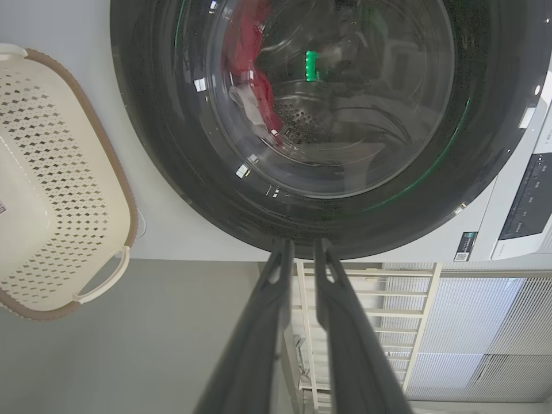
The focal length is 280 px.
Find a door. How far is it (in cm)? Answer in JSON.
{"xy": [165, 144], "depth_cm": 39.6}
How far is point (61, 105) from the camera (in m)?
0.397
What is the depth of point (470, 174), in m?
0.373
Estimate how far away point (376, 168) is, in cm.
43.0
